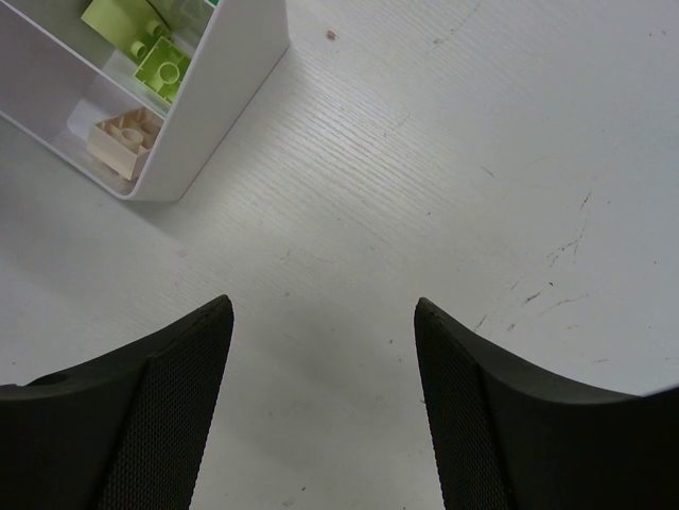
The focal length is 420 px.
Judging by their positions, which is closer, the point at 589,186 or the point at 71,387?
the point at 71,387

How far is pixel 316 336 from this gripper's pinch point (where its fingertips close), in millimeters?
155

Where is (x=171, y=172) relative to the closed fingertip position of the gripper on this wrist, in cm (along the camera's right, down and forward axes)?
(-9.0, -6.7, 8.8)

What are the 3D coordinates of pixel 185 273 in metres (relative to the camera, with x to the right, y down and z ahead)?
(-0.109, 0.009, 0.291)

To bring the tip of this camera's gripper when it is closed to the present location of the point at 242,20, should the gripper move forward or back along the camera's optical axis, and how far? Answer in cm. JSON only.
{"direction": "forward", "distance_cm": 4.3}

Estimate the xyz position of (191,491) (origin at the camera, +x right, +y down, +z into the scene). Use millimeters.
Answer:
(-40, 62, 112)

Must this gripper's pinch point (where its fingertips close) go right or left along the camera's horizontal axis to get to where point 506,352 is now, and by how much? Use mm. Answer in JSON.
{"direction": "right", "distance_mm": 45}

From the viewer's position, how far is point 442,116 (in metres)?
0.29

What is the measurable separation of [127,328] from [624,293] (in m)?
0.36

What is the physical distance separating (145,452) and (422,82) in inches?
11.06

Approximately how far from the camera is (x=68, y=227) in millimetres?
284

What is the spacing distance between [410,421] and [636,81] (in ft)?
0.97

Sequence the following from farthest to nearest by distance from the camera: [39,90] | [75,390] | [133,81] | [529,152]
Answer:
[529,152], [133,81], [39,90], [75,390]

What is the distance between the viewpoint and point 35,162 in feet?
0.92

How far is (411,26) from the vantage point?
11.29 inches

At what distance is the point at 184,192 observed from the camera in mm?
282

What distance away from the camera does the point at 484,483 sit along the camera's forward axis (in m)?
0.08

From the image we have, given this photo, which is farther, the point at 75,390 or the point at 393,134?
the point at 393,134

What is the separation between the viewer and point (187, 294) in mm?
292

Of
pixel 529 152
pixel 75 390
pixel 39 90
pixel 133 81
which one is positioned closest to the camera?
pixel 75 390

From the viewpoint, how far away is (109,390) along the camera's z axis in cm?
7.2

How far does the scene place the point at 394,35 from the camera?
11.29 inches

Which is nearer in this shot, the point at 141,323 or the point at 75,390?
the point at 75,390

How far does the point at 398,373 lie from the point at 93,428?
0.26 metres

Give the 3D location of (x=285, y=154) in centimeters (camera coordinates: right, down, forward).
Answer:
(-3.7, -7.4, 28.9)

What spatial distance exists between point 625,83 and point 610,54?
0.076ft

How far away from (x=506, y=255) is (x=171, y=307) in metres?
0.24
